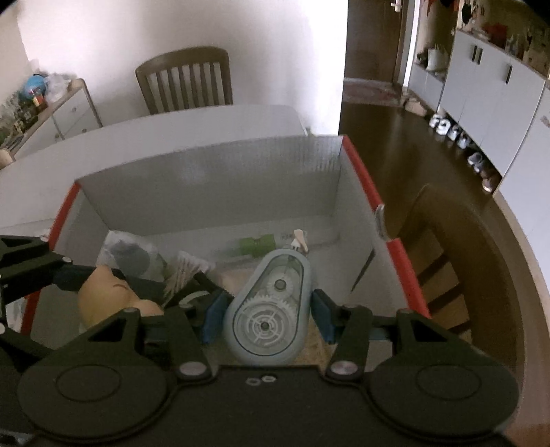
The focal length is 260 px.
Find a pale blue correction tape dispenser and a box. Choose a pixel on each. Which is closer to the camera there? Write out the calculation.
Pale blue correction tape dispenser: pixel (270, 313), depth: about 13.3 cm
Box: pixel (213, 172), depth: about 23.1 cm
Compare the depths: 13.3 < 23.1
Closer to the camera: pale blue correction tape dispenser
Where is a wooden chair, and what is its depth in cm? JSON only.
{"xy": [186, 83], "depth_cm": 98.6}
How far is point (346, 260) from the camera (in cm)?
24.3
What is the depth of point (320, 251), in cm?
26.4
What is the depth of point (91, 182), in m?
0.213
